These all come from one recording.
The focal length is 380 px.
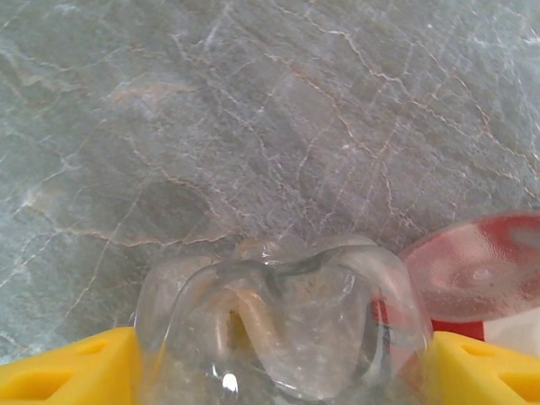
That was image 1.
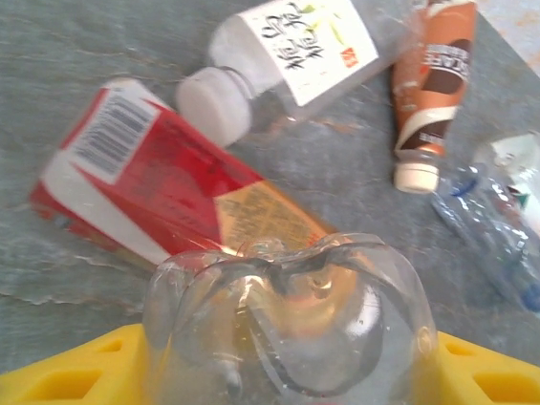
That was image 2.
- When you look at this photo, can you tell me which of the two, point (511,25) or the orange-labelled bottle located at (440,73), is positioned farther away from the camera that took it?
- Point (511,25) sits farther back.
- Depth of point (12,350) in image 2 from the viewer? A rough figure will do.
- About 16 cm.
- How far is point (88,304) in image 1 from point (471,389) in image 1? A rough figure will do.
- They're about 10 cm apart.
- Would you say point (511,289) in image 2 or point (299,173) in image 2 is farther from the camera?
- Point (511,289) in image 2 is the more distant one.
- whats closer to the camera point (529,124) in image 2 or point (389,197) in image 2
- Going with point (389,197) in image 2.
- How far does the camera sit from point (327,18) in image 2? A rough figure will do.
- Approximately 23 cm.
